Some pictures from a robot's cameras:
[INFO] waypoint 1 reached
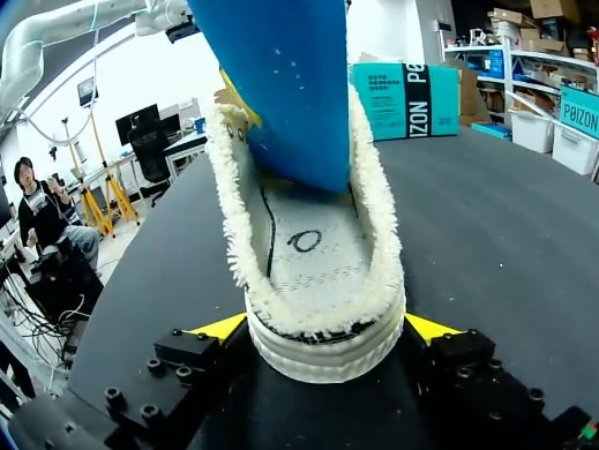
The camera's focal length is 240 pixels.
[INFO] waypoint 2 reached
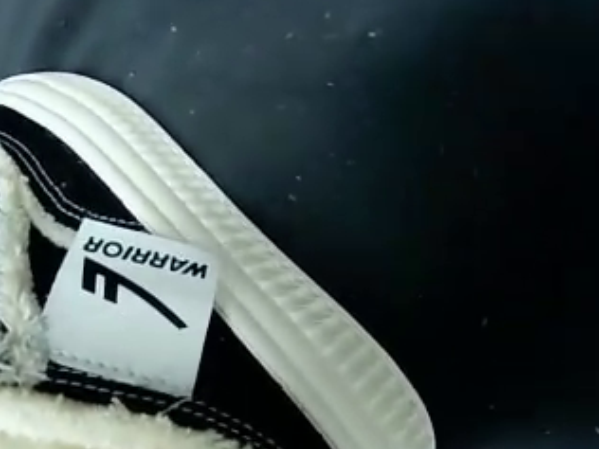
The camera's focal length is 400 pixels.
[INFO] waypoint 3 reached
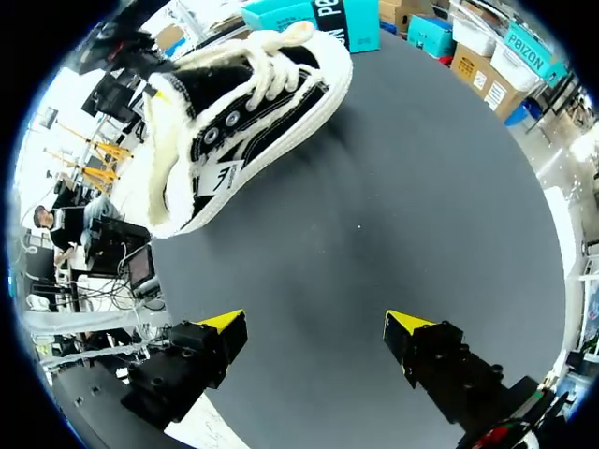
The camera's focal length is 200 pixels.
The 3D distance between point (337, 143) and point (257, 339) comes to twenty-six centimetres.
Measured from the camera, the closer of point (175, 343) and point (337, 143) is point (175, 343).
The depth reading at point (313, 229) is twenty-two centimetres.
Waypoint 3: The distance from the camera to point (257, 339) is twenty-one centimetres.
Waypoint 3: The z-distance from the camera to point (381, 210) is twenty-one centimetres.
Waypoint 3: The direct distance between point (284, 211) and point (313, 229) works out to four centimetres.
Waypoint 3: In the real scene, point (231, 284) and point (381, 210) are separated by twenty centimetres, point to point.
